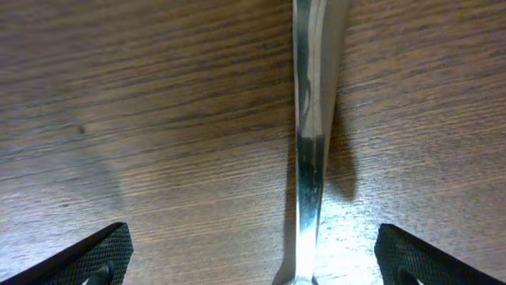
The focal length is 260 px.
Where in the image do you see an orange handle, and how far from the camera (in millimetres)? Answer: can't see any orange handle
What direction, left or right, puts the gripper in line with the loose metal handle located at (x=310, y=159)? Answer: right
